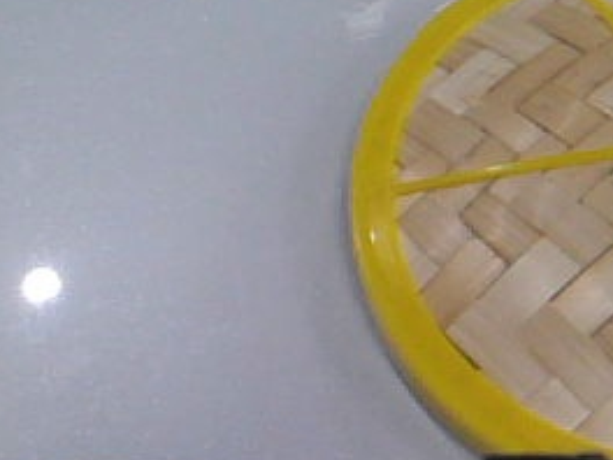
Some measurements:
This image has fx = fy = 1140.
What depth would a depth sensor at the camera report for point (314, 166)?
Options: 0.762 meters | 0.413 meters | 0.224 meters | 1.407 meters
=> 0.413 meters
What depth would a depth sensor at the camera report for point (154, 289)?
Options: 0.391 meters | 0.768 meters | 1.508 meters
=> 0.391 meters
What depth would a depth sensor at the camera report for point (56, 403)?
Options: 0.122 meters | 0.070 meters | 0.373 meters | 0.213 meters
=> 0.373 meters
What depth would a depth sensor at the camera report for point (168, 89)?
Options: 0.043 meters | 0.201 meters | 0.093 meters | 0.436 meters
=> 0.436 meters
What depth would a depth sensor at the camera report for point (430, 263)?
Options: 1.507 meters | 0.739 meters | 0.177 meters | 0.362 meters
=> 0.362 meters
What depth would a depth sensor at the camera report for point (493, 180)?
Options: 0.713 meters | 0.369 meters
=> 0.369 meters
